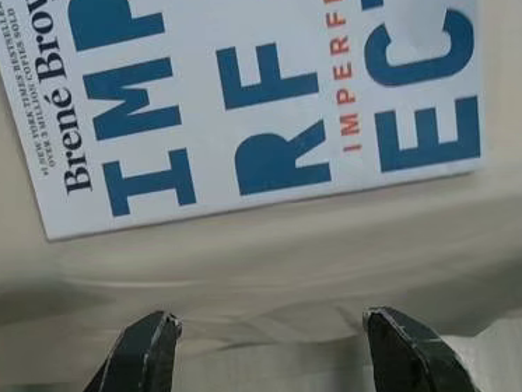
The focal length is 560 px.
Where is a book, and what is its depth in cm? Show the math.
Location: (198, 74)
Opposite edges: (4, 87), (480, 51)
Size in the image = √((480 - 4)² + (87 - 51)²) = 477 px
Actual size ≈ 20.5 cm
Depth = focal length · actual size / size in the image = 560 · 20.5 / 477 = 24.1 cm
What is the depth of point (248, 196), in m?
0.256
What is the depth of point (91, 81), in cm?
25.0
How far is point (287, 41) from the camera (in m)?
0.238
